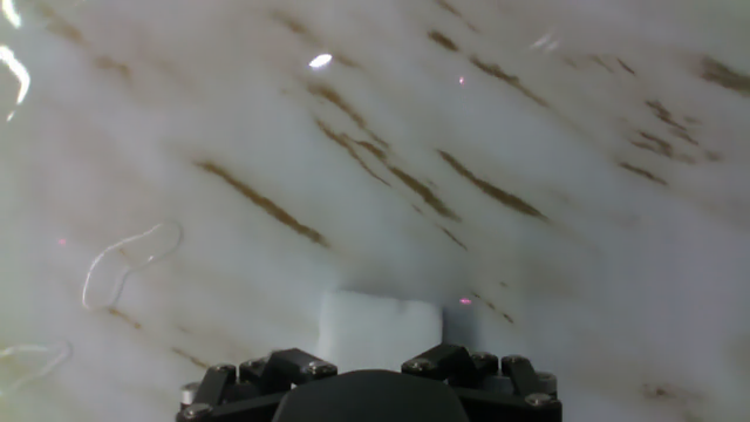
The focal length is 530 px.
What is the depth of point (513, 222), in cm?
30.6
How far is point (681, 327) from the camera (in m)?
0.30
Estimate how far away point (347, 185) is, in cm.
30.9
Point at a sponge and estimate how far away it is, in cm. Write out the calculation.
Location: (379, 329)
Edges: (320, 329), (440, 341)
Span in pixels = sqrt((440 - 320)^2 + (341 - 329)^2) = 121 px
Real span ≈ 6.4 cm
Distance = focal length * real span / span in pixels = 530 * 6.4 / 121 = 28.0 cm
